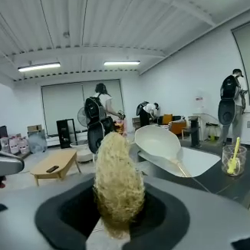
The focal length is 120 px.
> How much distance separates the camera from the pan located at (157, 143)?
82.7 cm
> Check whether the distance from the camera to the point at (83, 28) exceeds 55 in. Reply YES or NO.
YES
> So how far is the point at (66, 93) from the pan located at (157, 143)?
452.2 cm
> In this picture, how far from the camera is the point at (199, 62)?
258.5 cm
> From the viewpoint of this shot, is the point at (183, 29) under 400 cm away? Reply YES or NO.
YES
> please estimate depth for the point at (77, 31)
184.9 cm
